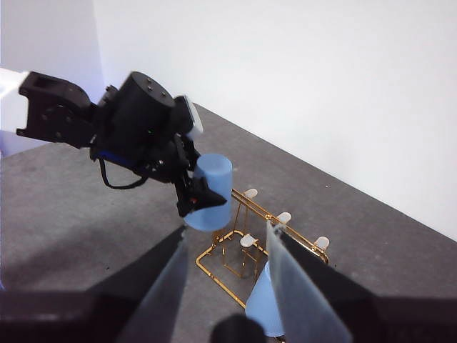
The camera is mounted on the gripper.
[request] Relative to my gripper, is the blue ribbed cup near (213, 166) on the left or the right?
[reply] Left
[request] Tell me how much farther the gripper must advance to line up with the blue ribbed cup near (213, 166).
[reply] 28.3 cm
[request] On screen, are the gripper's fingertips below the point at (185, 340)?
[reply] No
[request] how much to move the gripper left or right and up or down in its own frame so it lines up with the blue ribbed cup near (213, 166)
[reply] Left 2.7 cm, then down 7.6 cm
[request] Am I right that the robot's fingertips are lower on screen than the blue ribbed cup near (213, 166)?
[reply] Yes
